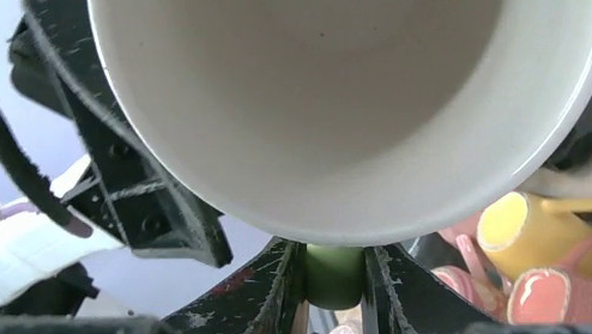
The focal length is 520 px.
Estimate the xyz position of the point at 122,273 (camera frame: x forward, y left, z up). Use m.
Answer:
(0.852, 0.269, -0.167)

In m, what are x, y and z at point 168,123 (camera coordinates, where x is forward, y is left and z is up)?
(0.096, 0.023, 0.008)

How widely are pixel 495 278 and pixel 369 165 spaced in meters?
0.384

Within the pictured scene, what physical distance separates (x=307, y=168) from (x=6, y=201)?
0.824m

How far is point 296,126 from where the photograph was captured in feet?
0.382

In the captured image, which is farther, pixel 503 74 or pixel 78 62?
pixel 78 62

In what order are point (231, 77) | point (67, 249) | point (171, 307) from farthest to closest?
point (171, 307)
point (67, 249)
point (231, 77)

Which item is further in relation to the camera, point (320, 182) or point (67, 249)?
point (67, 249)

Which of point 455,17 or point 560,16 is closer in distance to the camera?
point 560,16

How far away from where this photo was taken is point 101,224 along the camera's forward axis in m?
0.349

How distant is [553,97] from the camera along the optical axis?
0.085 m

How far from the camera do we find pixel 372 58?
0.424ft

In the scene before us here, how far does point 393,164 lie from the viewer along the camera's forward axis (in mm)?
106

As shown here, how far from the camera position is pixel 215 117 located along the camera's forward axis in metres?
0.106

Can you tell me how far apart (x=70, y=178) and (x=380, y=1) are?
0.307m

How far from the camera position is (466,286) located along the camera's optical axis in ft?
1.298

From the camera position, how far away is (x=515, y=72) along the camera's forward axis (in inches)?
3.80

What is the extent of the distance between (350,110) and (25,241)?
0.352 meters

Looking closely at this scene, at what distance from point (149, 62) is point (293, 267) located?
0.046 m

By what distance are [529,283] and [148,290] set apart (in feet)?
2.169

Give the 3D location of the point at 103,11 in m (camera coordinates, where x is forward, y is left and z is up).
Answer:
(0.089, 0.032, 0.026)

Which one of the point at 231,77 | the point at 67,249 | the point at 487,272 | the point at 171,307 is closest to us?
the point at 231,77

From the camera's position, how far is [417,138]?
110 millimetres
